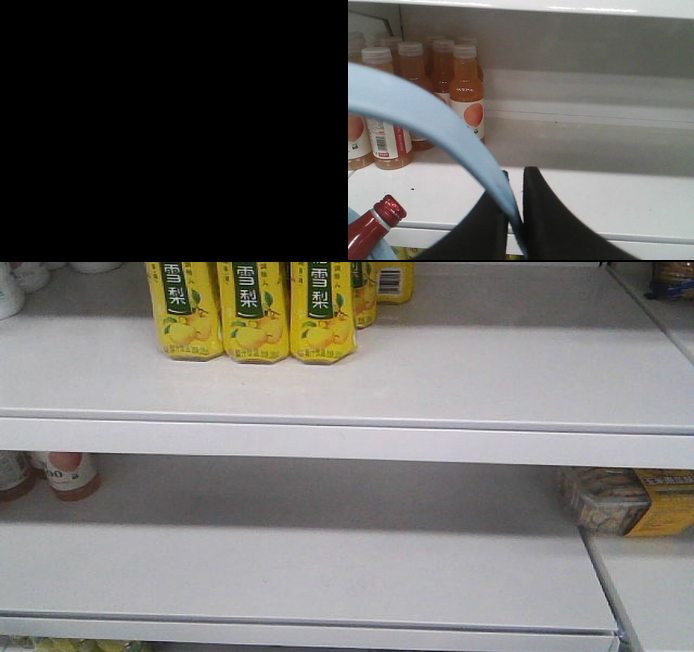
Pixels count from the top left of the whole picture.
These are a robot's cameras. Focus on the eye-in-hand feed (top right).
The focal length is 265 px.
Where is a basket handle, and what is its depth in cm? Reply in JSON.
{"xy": [429, 116], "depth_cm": 7.7}
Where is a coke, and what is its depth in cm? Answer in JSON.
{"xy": [369, 230], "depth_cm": 21.5}
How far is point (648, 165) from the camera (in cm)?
51.2
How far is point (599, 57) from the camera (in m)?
0.61
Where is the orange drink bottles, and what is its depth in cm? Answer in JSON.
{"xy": [466, 92], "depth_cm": 45.7}
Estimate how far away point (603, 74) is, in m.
0.63
